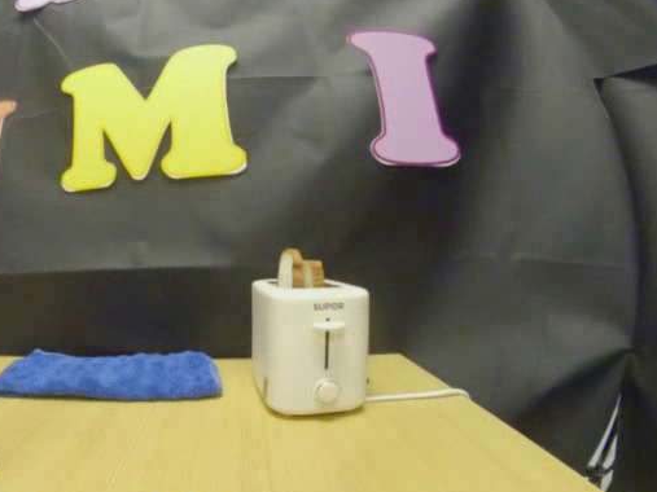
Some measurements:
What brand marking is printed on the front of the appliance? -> SUPOR
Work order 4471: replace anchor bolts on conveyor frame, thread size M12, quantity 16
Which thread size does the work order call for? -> M12
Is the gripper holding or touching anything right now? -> No, nothing visible
From this vantage point, how far off is the spot at [415, 137]? Report lengths in inches. No need to be exact. Spell it out. -> twenty-seven inches
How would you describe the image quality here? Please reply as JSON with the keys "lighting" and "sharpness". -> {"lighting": "adequate indoor light", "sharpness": "slightly soft"}
